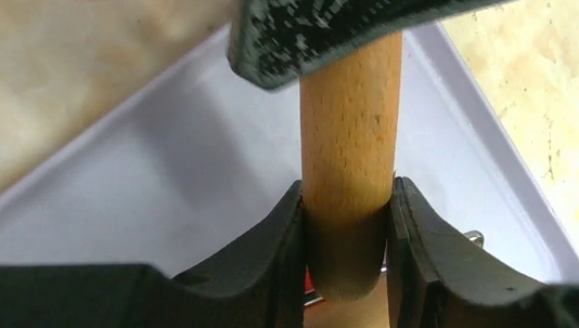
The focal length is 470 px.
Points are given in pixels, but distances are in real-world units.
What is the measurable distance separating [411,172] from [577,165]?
0.384 feet

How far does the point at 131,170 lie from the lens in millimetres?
151

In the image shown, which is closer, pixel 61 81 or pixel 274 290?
pixel 274 290

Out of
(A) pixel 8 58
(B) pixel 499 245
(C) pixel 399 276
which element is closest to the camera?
(C) pixel 399 276

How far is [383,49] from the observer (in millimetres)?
97

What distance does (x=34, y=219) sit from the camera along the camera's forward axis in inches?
5.60

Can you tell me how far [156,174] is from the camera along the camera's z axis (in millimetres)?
154

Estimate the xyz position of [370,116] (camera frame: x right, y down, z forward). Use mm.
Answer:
(18, -11, 104)

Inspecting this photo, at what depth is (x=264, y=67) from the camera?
8.9cm

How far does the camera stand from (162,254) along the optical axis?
0.511ft

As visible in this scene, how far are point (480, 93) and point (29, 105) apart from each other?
166 mm

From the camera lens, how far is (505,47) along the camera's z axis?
0.21 meters

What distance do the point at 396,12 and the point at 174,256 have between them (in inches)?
4.37

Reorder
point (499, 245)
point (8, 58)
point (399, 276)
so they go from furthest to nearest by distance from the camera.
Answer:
point (499, 245), point (8, 58), point (399, 276)

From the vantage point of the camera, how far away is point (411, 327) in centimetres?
9.2

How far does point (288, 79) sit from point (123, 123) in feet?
0.25

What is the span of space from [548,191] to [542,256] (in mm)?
33

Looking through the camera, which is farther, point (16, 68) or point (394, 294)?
point (16, 68)

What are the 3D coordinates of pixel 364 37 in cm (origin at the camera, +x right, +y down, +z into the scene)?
(1.4, -2.3, 8.2)

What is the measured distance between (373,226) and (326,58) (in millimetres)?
50

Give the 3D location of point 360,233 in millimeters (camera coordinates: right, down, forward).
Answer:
(18, 17, 119)

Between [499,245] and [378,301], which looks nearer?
[378,301]

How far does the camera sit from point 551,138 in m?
0.23
